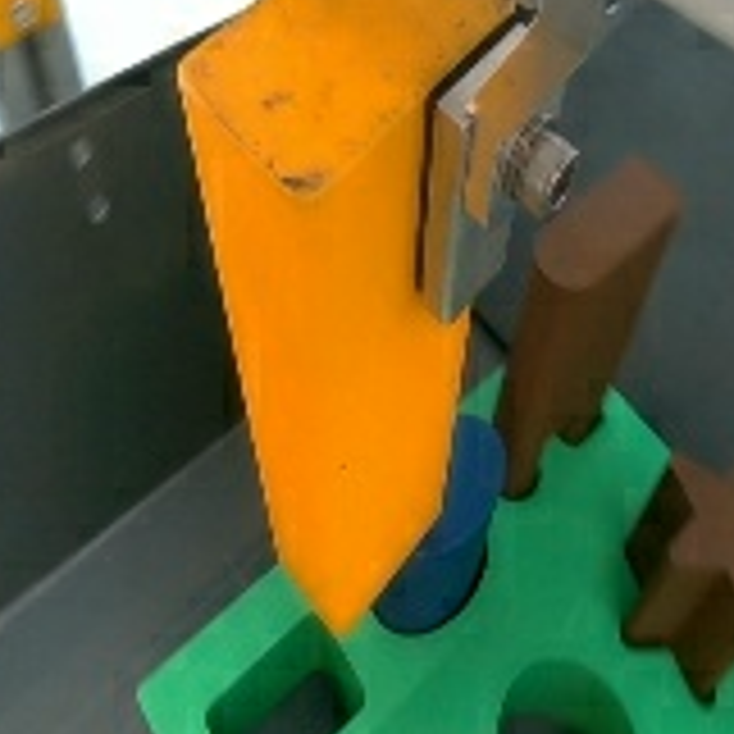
Where along the depth axis is the point at (467, 184), counting from the camera, in centimetres?
=> The depth is 12.2 centimeters.
How far is the point at (426, 202) from me, looking through this camera, in centimetres?
=> About 13.4 centimeters.
What distance separates the point at (435, 417) from the camera, in centimetres?
=> Its depth is about 19.7 centimeters.
What depth would a depth sensor at the camera report for the point at (467, 604), in centimetres?
=> Maybe 29.0 centimeters.
What's the depth of the point at (522, 129) in this frame, in centimetres?
=> Depth: 11.4 centimeters.
Along the viewing direction, how far away is the point at (558, 512), in centimetres?
=> Depth: 30.9 centimeters.
what depth is the point at (389, 294) at
Measure in centimetres.
=> Close to 14.4 centimeters.
Report the point-to-point distance between the point at (558, 512) and the point at (426, 202). Measure in centimetres.
=> Approximately 20.2 centimeters.
